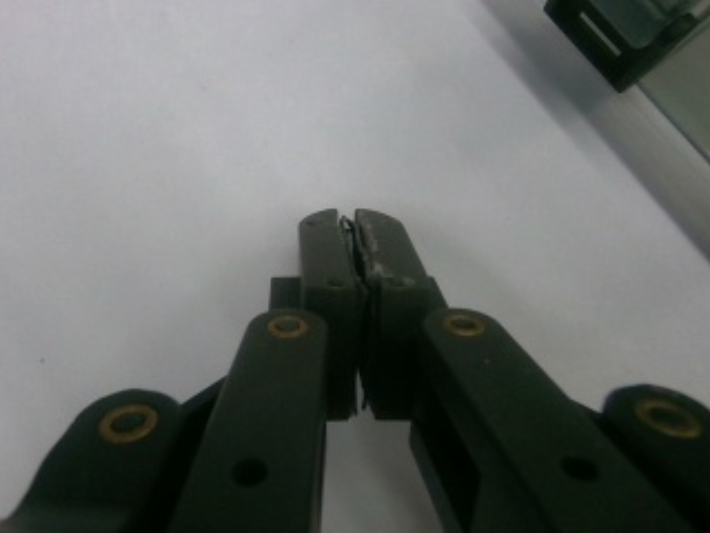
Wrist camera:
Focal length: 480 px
how far away is pixel (134,105) from the camera in this shot around 0.115 m
how far away is pixel (67,314) from the camera in this shot around 0.108 m
how far away is pixel (418,192) from the camera in this shot around 0.113 m
how far away is pixel (254,227) from the camera in this shot around 0.112 m
